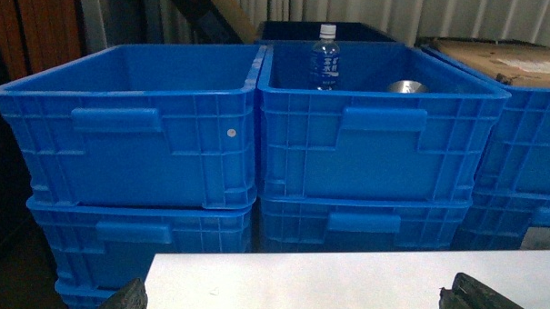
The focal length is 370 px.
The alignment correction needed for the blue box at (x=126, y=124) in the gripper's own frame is 16.7 cm left and 7.1 cm down.
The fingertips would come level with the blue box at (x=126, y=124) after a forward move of 33.6 cm.
